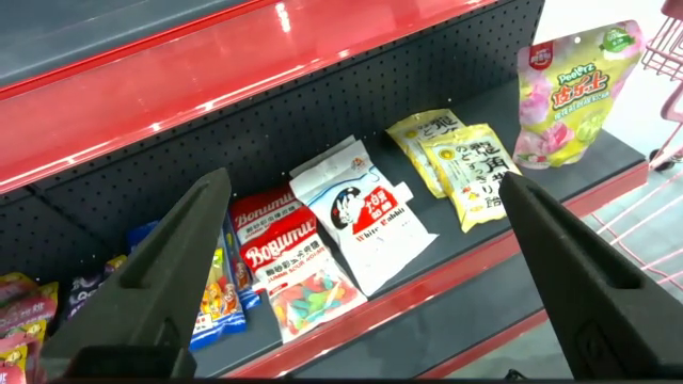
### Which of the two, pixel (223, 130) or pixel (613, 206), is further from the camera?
pixel (613, 206)

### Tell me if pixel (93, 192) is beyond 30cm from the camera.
yep

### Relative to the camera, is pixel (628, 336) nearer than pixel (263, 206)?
yep

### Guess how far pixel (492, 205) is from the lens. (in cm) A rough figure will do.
52cm

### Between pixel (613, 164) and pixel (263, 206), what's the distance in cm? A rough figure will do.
57cm

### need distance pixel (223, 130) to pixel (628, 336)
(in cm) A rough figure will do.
53cm

